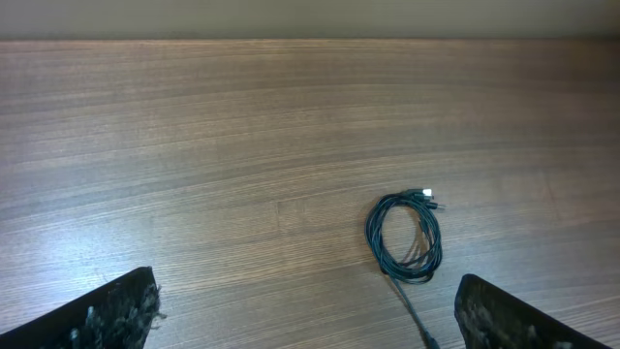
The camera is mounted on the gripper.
Tell me the sideways offset of the coil seen at (371, 236) relative to the end effector. Report lengths in cm. No need to be exact. Use signs: + is right. 9
Find the depth of the coil seen at (371, 236). Report lengths in cm. No need to be exact. 44
